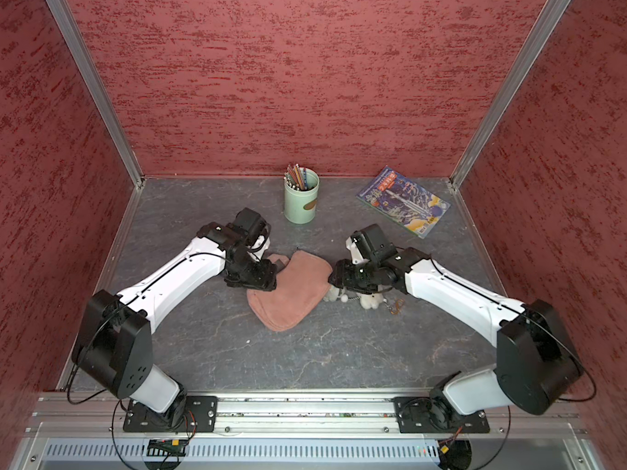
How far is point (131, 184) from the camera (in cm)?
125.2
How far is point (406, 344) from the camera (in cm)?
86.3
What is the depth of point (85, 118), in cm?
95.4
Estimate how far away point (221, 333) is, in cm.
87.4
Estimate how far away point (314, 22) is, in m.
0.843
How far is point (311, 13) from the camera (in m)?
0.824
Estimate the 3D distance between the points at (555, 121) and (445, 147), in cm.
36.0
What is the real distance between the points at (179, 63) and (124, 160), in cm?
43.1
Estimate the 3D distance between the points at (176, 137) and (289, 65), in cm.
45.4
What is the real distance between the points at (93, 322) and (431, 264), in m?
0.547
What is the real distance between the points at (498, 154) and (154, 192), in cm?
115.0
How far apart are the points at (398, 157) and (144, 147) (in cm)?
90.1
